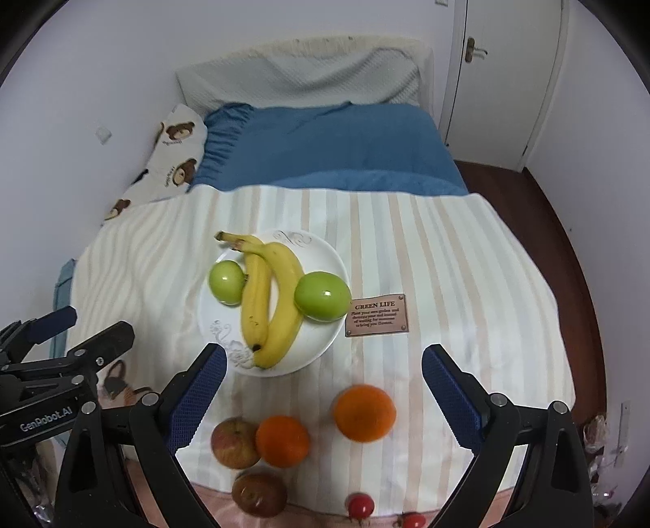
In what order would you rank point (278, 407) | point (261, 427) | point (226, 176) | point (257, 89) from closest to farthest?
point (261, 427) → point (278, 407) → point (226, 176) → point (257, 89)

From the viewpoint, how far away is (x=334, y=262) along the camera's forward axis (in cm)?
31.7

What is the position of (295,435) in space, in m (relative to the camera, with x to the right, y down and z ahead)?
(-0.029, 0.161, 0.214)

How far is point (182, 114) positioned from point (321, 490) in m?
1.597

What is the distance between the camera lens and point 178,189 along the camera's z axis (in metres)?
0.927

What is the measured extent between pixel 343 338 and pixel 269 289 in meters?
0.106

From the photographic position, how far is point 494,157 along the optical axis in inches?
59.01

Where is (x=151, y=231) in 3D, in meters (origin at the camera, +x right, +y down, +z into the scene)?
(-0.307, -0.078, 0.362)

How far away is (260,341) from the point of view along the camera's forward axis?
0.255m

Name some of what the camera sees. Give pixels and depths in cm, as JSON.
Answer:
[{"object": "striped cloth", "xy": [447, 264], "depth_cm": 29.7}, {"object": "green apples", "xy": [323, 296], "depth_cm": 25.7}, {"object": "oranges", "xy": [364, 413], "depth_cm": 20.8}, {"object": "red apples", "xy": [235, 442], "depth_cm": 21.6}, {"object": "bananas", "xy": [264, 300], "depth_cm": 28.4}, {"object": "brown leather-like label", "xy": [376, 314], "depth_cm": 28.2}]

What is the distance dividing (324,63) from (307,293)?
4.684ft

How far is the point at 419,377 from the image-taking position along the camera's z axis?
23.6cm

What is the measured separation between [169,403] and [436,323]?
265 millimetres

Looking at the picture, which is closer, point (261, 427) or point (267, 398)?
point (261, 427)

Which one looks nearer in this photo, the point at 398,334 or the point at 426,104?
the point at 398,334

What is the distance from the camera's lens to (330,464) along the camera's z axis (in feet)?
0.685

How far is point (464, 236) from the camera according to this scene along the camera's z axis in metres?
0.315

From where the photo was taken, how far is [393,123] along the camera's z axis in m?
1.043
